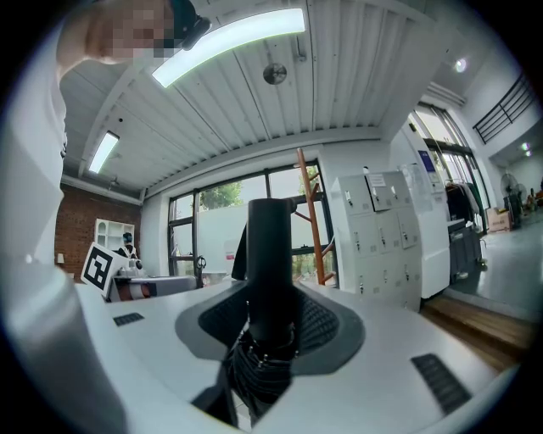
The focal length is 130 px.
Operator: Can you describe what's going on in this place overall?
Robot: This is a wide fisheye view of a bright indoor room with a white ribbed ceiling, large windows and a block of pale lockers. A white surface with a dark upright cylinder and bundled black cables fills the foreground. Someone in white stands close by on the left, with their face blurred out.
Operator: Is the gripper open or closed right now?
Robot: I can't tell, because no gripper jaws are clearly visible in this photo.
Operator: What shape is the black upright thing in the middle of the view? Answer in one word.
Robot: Cylindrical
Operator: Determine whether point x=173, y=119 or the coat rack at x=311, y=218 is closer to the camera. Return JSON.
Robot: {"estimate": "coat rack at x=311, y=218"}
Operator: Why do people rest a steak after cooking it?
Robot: So it keeps its juices
